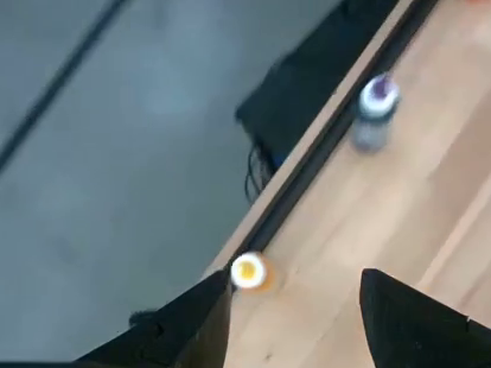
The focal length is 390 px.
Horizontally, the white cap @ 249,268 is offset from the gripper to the left.
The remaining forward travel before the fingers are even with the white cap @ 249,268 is 18.4 centimetres.
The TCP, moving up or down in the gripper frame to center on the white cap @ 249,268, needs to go 9.1 centimetres down.
